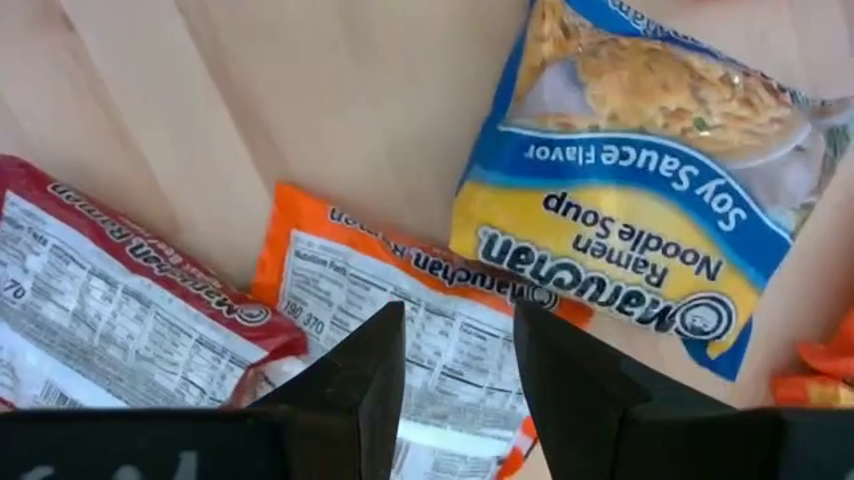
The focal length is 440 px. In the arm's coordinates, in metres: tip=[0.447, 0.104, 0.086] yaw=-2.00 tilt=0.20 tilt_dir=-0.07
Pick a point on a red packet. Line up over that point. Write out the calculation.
Red packet: pixel (122, 320)
Spot straight below the gripper: (462, 262)
Error right in the picture ≈ -0.139 m
Error up in the picture ≈ -0.025 m
Picture right, in the arm's axes = (cos(yaw), sin(yaw)) = (cos(-2.00), sin(-2.00)) = (-0.416, -0.909)
Picture up, in the arm's axes = (-sin(yaw), cos(yaw)) = (0.909, -0.416)
Move = error right * picture right + error up * picture up = -0.139 * (-0.416, -0.909) + (-0.025) * (0.909, -0.416) = (0.035, 0.137) m
New position = tip + move = (0.447, 0.104) + (0.035, 0.137) = (0.482, 0.241) m
Length of the move = sqrt(0.035^2 + 0.137^2) = 0.141 m
Lined up to begin with (within 0.02 m)? 0.141 >= 0.02, so no
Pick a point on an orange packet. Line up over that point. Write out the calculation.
Orange packet: pixel (447, 350)
Spot straight below the gripper: (462, 262)
Error right in the picture ≈ -0.005 m
Error up in the picture ≈ -0.037 m
Picture right, in the arm's axes = (cos(yaw), sin(yaw)) = (cos(-2.00), sin(-2.00)) = (-0.416, -0.909)
Picture up, in the arm's axes = (-sin(yaw), cos(yaw)) = (0.909, -0.416)
Move = error right * picture right + error up * picture up = -0.005 * (-0.416, -0.909) + (-0.037) * (0.909, -0.416) = (-0.032, 0.020) m
New position = tip + move = (0.447, 0.104) + (-0.032, 0.020) = (0.415, 0.124) m
Length of the move = sqrt((-0.032)^2 + 0.020^2) = 0.038 m
Lined up to begin with (within 0.02 m)? 0.038 >= 0.02, so no
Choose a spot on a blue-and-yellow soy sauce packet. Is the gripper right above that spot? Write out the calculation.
Blue-and-yellow soy sauce packet: pixel (641, 200)
Spot straight below the gripper: (462, 262)
Error right in the picture ≈ 0.063 m
Error up in the picture ≈ 0.025 m
Picture right, in the arm's axes = (cos(yaw), sin(yaw)) = (cos(-2.00), sin(-2.00)) = (-0.416, -0.909)
Picture up, in the arm's axes = (-sin(yaw), cos(yaw)) = (0.909, -0.416)
Move = error right * picture right + error up * picture up = 0.063 * (-0.416, -0.909) + 0.025 * (0.909, -0.416) = (-0.003, -0.068) m
New position = tip + move = (0.447, 0.104) + (-0.003, -0.068) = (0.444, 0.036) m
Length of the move = sqrt((-0.003)^2 + (-0.068)^2) = 0.068 m
Lined up (within 0.02 m)? 0.068 >= 0.02, so no
